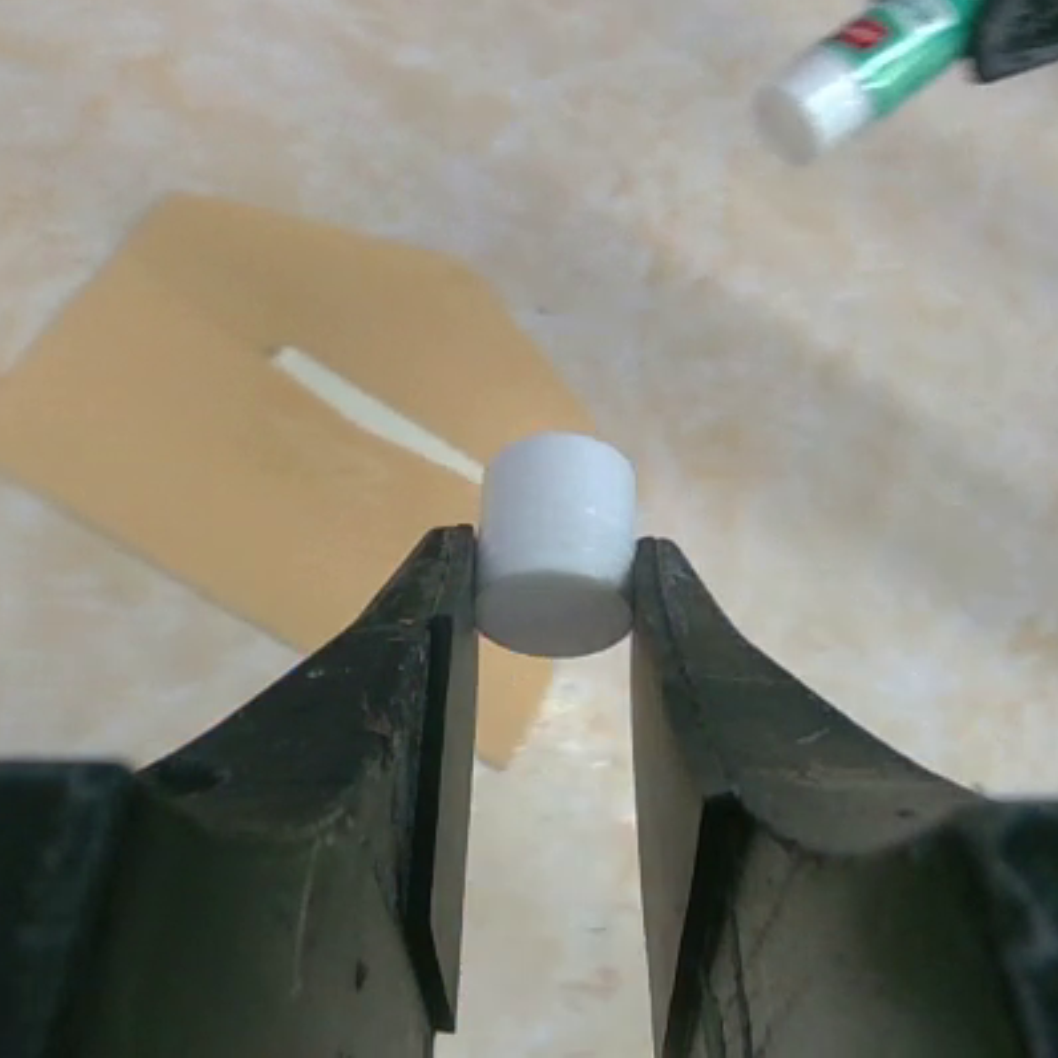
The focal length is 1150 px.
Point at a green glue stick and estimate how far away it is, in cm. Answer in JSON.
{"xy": [902, 41], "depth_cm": 22.0}
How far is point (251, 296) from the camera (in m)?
0.44
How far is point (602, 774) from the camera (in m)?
0.42
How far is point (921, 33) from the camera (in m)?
0.22
